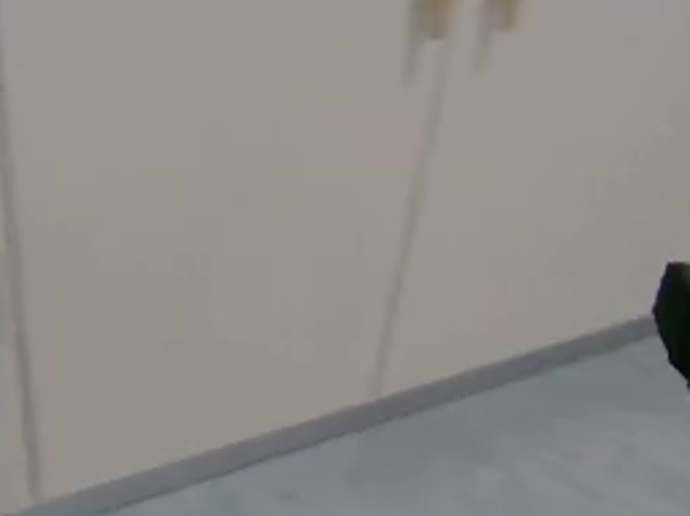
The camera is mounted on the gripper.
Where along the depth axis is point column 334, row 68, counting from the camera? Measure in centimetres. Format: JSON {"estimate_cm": 79.6}
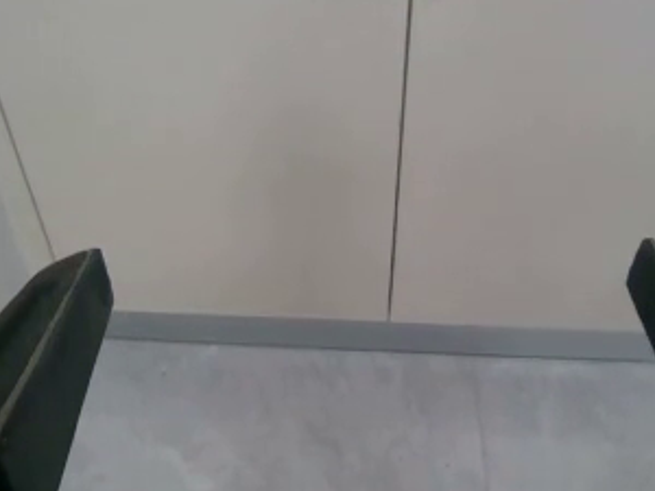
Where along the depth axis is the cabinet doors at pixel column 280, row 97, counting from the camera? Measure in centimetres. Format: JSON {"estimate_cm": 68.9}
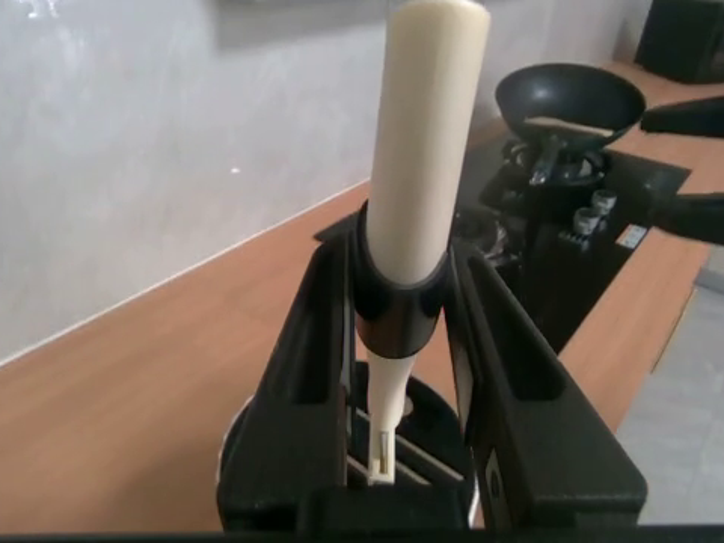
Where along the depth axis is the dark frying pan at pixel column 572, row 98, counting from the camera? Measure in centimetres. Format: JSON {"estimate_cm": 113.5}
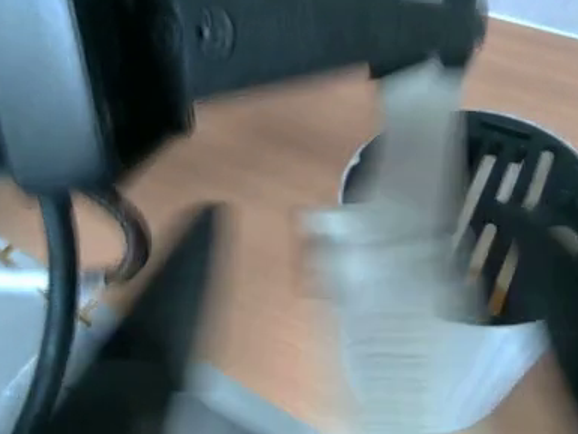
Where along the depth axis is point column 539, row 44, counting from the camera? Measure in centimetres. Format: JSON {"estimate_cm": 63.6}
